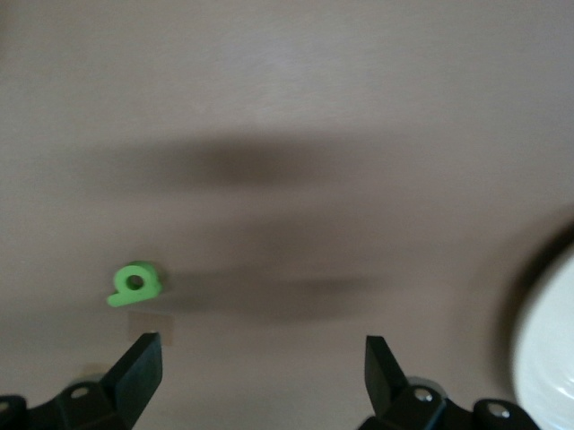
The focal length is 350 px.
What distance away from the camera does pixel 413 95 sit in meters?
0.20

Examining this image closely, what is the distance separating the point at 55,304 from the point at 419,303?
24.0 centimetres

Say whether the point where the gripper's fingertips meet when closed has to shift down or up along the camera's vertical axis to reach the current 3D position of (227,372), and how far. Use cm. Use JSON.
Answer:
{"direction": "down", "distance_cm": 5.0}

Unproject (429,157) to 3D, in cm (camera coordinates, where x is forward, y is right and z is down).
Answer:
(20.7, 8.4, -3.5)

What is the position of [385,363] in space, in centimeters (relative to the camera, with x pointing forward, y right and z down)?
(12.3, 3.4, 5.3)

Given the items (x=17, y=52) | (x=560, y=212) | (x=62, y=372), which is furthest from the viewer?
(x=62, y=372)

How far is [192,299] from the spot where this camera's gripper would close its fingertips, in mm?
82

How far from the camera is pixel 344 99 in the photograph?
197mm

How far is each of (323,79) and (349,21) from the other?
0.107 feet

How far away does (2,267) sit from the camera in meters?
0.22

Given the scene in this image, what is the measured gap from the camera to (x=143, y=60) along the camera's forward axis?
0.19 m

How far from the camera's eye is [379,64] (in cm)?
19.2

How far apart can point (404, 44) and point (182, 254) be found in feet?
0.59

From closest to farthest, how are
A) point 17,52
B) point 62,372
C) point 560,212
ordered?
point 17,52, point 560,212, point 62,372

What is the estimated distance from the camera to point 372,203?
213mm

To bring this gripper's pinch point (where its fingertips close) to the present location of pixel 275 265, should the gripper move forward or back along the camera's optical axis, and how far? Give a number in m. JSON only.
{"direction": "forward", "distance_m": 0.058}

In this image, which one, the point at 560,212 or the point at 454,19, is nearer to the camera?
the point at 454,19

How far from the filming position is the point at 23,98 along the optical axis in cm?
19.1

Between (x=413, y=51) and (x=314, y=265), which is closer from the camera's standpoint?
(x=413, y=51)

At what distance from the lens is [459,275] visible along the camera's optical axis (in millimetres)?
227

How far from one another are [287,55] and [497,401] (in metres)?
0.18

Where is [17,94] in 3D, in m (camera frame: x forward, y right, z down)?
(0.190, -0.150, -0.067)

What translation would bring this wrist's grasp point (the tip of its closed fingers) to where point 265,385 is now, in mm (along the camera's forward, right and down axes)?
(82, -6, 61)

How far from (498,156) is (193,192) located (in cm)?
18.5

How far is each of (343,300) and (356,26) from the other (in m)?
0.17

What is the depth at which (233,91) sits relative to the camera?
0.635 feet

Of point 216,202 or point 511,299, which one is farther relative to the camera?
point 511,299
